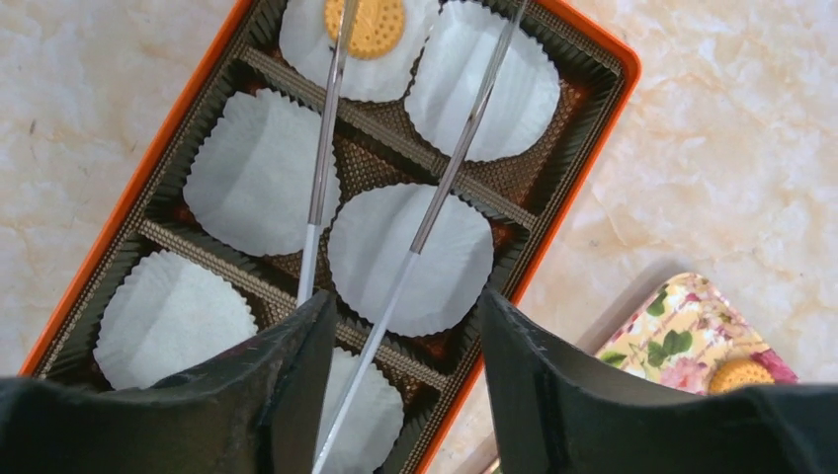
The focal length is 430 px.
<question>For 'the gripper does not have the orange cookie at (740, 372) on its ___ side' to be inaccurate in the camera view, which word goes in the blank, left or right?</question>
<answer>right</answer>
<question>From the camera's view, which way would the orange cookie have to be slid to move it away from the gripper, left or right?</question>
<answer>right</answer>
